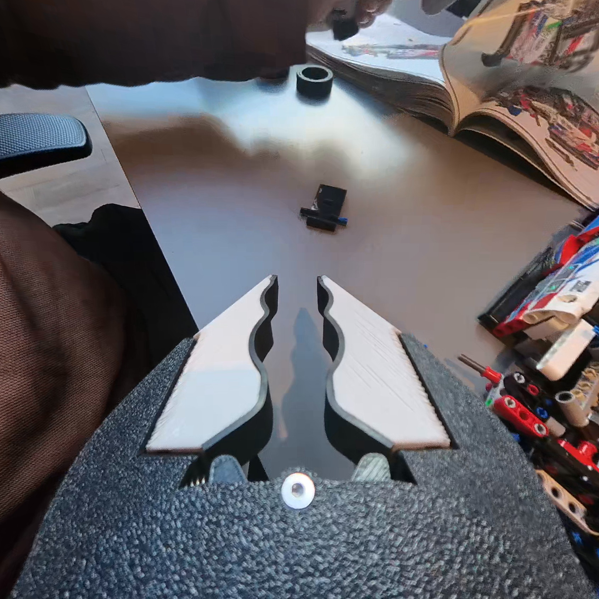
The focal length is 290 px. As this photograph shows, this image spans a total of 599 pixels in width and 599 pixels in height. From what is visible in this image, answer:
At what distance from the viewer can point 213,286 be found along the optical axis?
8.03 inches

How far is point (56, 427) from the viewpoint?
160 millimetres

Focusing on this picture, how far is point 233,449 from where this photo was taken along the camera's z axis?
6.6 centimetres

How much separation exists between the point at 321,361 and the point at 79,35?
307mm

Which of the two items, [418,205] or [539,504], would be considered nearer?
[539,504]

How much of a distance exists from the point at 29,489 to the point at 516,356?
292 millimetres

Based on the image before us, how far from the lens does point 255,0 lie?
0.227 metres

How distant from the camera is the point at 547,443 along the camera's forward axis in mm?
128

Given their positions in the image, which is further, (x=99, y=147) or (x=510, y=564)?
(x=99, y=147)

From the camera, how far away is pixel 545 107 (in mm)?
286

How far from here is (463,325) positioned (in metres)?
0.196

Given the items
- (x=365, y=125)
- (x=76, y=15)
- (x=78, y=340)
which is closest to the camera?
(x=78, y=340)

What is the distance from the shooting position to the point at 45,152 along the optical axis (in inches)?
12.52

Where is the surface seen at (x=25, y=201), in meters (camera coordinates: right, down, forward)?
(-1.069, -0.378, 1.135)

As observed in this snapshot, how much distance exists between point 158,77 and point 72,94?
6.028 feet

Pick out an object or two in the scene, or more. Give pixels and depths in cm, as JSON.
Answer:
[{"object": "tyre", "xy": [314, 80], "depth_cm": 33.1}, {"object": "table", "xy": [402, 262], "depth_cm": 22.2}]

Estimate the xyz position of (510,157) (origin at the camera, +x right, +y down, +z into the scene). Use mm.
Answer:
(217, -145, 297)

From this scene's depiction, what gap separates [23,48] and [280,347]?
30.6 cm
